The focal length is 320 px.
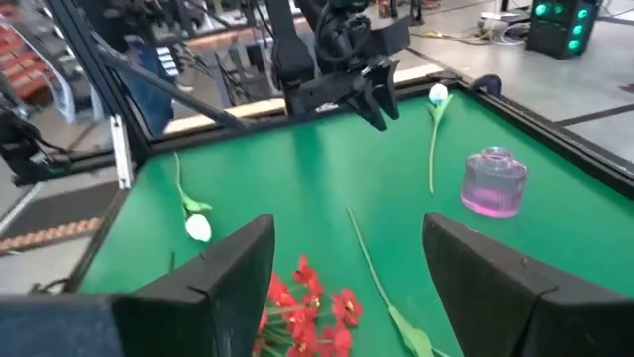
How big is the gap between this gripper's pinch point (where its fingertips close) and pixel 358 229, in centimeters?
33.0

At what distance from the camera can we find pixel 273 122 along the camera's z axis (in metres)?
0.716

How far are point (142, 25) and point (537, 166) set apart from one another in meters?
2.141

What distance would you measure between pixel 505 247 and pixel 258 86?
9.676 feet

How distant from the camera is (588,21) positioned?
8.625ft

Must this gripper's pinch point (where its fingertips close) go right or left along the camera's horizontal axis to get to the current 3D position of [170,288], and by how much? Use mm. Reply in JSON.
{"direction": "left", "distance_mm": 37}

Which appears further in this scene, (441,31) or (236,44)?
(441,31)

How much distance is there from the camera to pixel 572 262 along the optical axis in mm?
343

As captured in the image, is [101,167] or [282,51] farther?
[101,167]

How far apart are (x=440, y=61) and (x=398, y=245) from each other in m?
3.269

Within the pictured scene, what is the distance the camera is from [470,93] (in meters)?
0.690

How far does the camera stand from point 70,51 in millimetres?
581

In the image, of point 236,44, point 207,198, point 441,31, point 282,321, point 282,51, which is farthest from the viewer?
point 441,31

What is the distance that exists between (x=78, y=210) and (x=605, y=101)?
2884 millimetres

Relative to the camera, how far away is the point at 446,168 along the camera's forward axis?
0.510 m

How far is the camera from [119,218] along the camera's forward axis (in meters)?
0.547

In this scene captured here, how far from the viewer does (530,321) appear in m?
0.060

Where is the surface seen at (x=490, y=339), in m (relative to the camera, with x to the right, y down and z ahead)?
(0.040, 0.037, 0.072)

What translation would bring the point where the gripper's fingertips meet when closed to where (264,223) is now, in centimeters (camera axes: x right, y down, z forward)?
(-2.5, -0.5, -1.5)

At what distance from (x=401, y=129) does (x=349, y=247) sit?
0.314 meters

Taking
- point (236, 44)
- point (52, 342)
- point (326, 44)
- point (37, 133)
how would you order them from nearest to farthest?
point (52, 342), point (326, 44), point (37, 133), point (236, 44)

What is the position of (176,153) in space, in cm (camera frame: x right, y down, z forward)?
(-30.6, -4.9, 70.8)

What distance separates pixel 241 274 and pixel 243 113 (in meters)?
0.759

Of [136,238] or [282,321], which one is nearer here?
[282,321]

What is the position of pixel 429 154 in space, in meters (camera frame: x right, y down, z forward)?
(0.195, -0.037, 0.548)

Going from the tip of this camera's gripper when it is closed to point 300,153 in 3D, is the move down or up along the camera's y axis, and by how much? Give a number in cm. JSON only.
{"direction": "up", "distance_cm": 6.2}

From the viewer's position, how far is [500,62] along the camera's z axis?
9.684 feet
